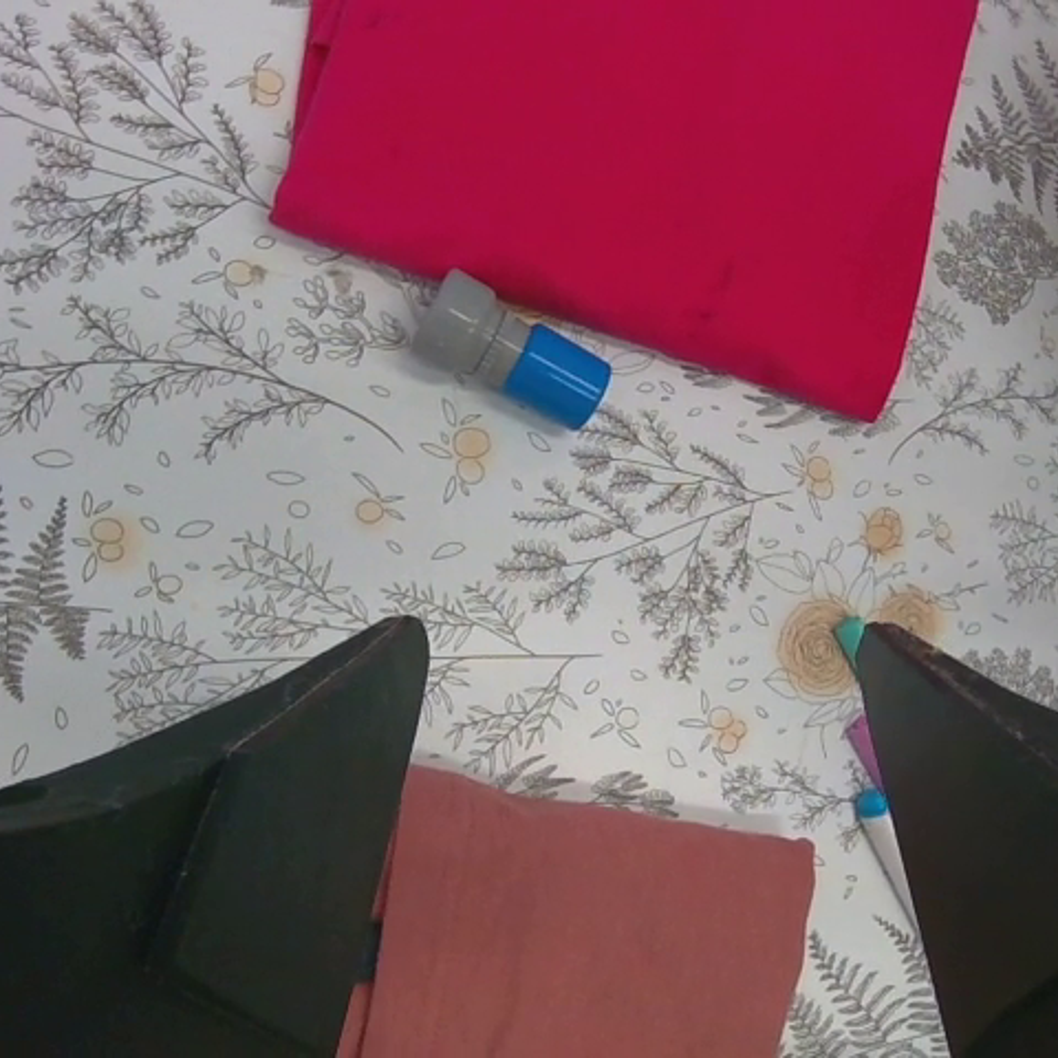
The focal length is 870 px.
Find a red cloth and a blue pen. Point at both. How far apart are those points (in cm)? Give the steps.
Red cloth: pixel (693, 177), depth ≈ 32.5 cm
Blue pen: pixel (869, 816), depth ≈ 34.0 cm
Gap in the image plane ≈ 25.6 cm
Depth gap = 34.0 − 32.5 = 1.5 cm
Distance = √(gap in the image plane² + depth gap²) = √(25.6² + 1.5²) = 25.6 cm
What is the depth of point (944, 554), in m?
0.367
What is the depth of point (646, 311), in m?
0.315
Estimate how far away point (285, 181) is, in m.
0.278
